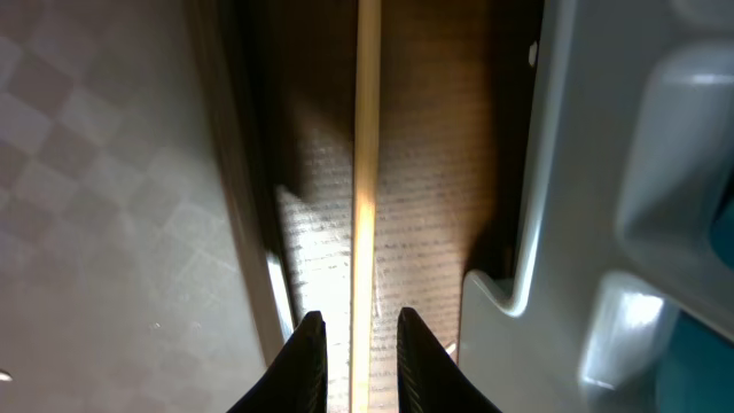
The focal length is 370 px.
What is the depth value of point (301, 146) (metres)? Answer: 0.110 m.
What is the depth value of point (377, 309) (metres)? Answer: 0.140 m.
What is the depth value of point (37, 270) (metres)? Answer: 0.111 m.
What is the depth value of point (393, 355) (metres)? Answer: 0.072 m.
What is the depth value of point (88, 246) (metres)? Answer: 0.110 m.
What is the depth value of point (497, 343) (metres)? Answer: 0.124 m.
